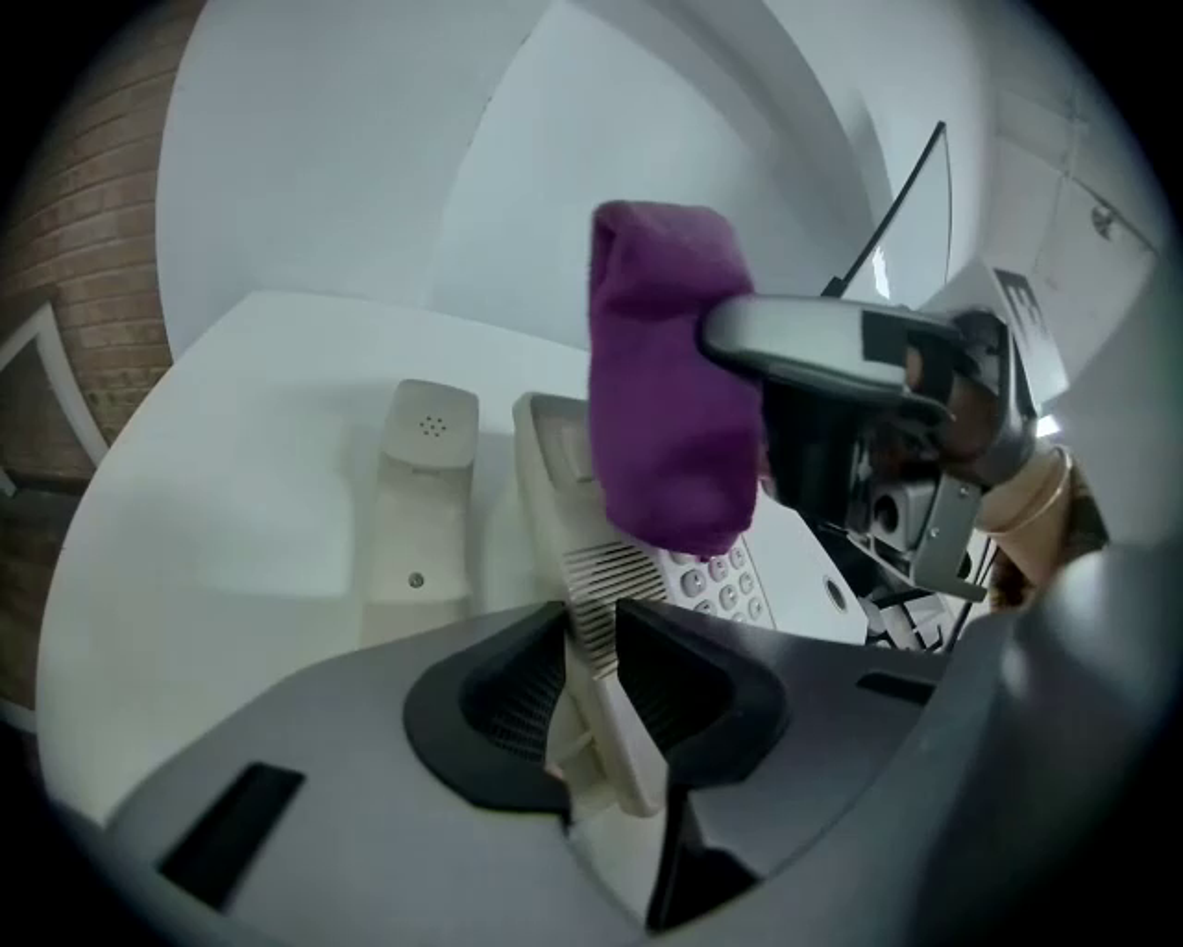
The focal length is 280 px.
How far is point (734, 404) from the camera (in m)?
0.101
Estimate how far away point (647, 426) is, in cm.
10.8
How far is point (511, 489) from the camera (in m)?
0.190
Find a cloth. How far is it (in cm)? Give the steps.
Position in the image: (675, 430)
Opposite edges: (590, 378), (738, 378)
Size in pixels = 738 - 590 = 148 px
True size ≈ 5.9 cm
Depth = focal length · true size / size in pixels = 280 · 5.9 / 148 = 11.2 cm
